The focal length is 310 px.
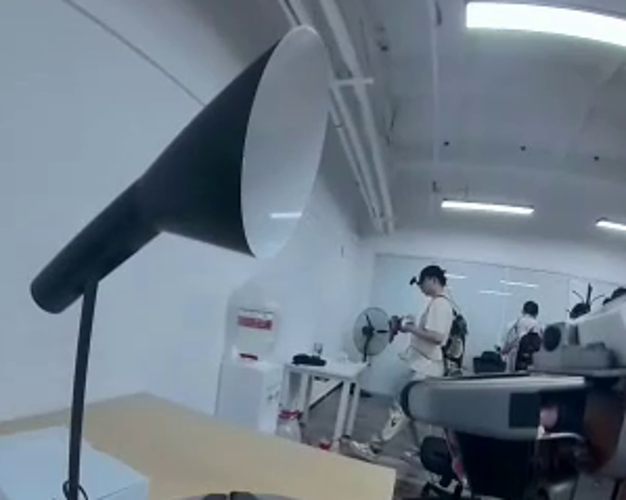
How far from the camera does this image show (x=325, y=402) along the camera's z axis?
3807 mm

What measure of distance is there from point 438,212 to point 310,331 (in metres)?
3.150

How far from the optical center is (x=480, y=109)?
350.8 centimetres

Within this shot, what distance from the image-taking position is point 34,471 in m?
0.313

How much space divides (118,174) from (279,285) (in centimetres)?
105.1

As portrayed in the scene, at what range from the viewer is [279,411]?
72.11 inches

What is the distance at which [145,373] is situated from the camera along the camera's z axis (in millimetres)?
1091

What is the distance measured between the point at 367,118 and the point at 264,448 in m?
2.433

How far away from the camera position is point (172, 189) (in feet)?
0.609

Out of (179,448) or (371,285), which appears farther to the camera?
(371,285)

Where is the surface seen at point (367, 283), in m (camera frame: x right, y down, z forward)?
(0.867, 0.512, 5.142)

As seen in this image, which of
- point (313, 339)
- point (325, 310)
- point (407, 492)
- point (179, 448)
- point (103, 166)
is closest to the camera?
point (179, 448)

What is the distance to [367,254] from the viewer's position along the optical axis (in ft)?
17.269

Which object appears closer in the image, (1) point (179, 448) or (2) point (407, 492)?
(1) point (179, 448)

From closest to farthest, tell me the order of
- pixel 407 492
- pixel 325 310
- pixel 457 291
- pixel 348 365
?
1. pixel 407 492
2. pixel 348 365
3. pixel 325 310
4. pixel 457 291

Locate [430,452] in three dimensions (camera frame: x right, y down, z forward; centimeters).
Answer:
(73.8, 110.0, 159.5)

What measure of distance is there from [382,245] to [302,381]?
3.022 m

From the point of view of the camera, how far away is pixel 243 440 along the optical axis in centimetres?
81.9

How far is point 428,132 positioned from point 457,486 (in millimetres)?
3853

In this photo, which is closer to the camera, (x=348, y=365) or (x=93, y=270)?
(x=93, y=270)

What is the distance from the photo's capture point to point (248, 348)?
166.5cm

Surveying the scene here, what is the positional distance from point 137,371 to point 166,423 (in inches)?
13.62

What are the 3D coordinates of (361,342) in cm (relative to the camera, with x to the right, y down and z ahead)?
(72.4, 128.6, 449.5)
